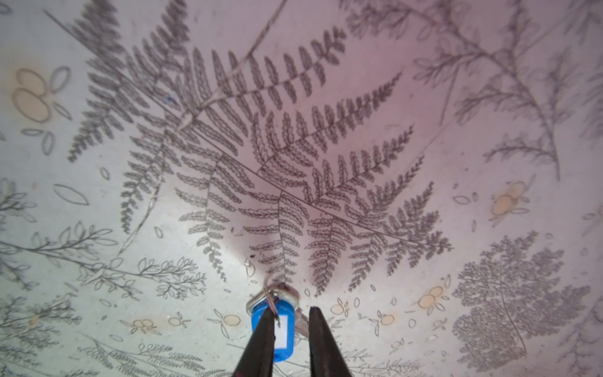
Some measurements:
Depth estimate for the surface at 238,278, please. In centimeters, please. Roughly 9.8 centimeters
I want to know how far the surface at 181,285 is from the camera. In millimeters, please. Roughly 96 millimeters
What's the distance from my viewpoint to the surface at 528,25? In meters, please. Roughly 0.067 meters
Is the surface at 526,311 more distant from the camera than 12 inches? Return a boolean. False
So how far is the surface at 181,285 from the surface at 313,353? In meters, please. Roughly 0.063 meters
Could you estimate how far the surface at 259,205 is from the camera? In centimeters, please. Roughly 8.3 centimeters
